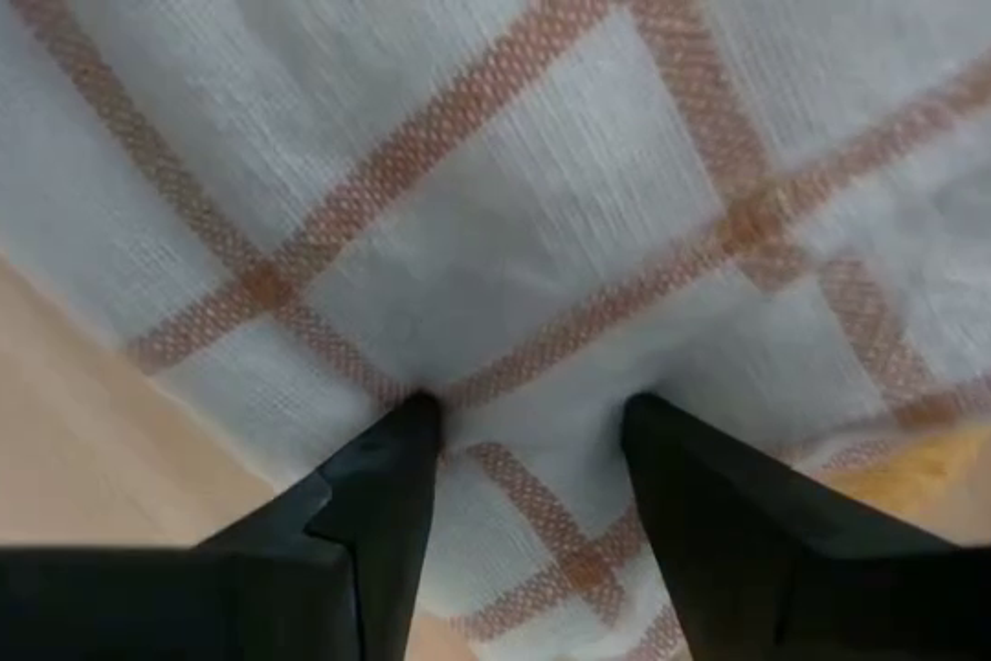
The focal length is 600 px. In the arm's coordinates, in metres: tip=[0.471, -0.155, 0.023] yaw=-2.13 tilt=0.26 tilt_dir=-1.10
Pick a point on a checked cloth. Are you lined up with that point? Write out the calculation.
Checked cloth: at (516, 375)
Spot straight below the gripper: (534, 433)
Gap right in the picture ≈ -0.004 m
Gap up in the picture ≈ 0.012 m
Picture right, in the arm's axes = (cos(yaw), sin(yaw)) = (cos(-2.13), sin(-2.13)) = (-0.531, -0.848)
Picture up, in the arm's axes = (-sin(yaw), cos(yaw)) = (0.848, -0.531)
Move = gap right × picture right + gap up × picture up = -0.004 × (-0.531, -0.848) + 0.012 × (0.848, -0.531) = (0.012, -0.003) m
New position = tip + move = (0.471, -0.155) + (0.012, -0.003) = (0.483, -0.158) m
Distance to move = √(0.012² + (-0.003)²) = 0.012 m
Lined up (within 0.02 m)? 0.012 < 0.02, so yes
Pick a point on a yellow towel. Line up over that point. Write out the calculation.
Yellow towel: at (968, 458)
Spot straight below the gripper: (534, 433)
Gap right in the picture ≈ 0.073 m
Gap up in the picture ≈ -0.002 m
Picture right, in the arm's axes = (cos(yaw), sin(yaw)) = (cos(-2.13), sin(-2.13)) = (-0.531, -0.848)
Picture up, in the arm's axes = (-sin(yaw), cos(yaw)) = (0.848, -0.531)
Move = gap right × picture right + gap up × picture up = 0.073 × (-0.531, -0.848) + (-0.002) × (0.848, -0.531) = (-0.040, -0.061) m
New position = tip + move = (0.471, -0.155) + (-0.040, -0.061) = (0.431, -0.216) m
Distance to move = √((-0.040)² + (-0.061)²) = 0.073 m
Lined up before moving (within 0.02 m)? 0.073 ≥ 0.02, so no
